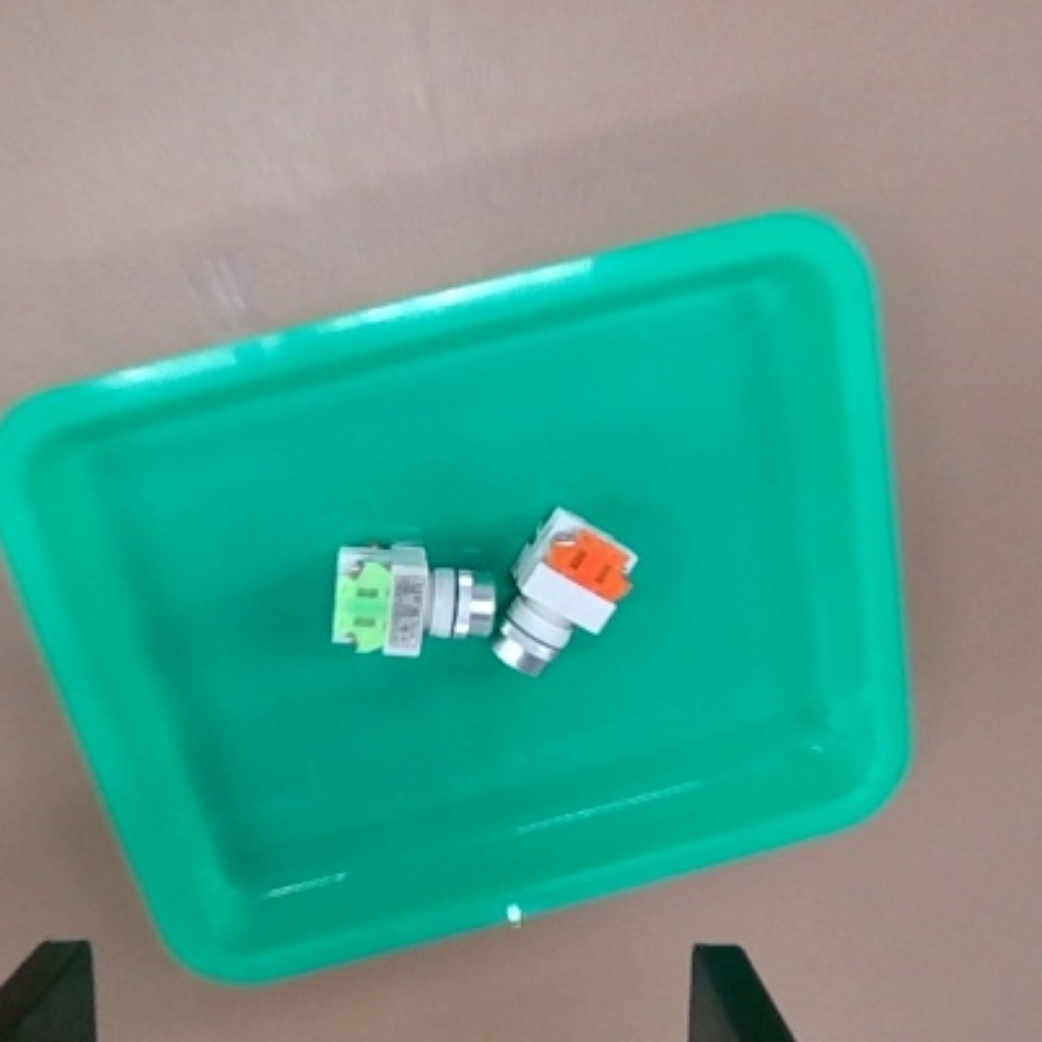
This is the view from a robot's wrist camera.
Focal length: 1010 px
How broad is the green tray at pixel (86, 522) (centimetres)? roughly 33.8 centimetres
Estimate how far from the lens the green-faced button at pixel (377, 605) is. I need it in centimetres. roughly 38.5 centimetres
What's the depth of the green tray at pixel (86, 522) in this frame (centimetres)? roughly 39.1 centimetres
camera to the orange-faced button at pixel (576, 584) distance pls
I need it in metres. roughly 0.400 metres
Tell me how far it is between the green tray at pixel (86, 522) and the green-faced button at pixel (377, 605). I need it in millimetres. roughly 118 millimetres
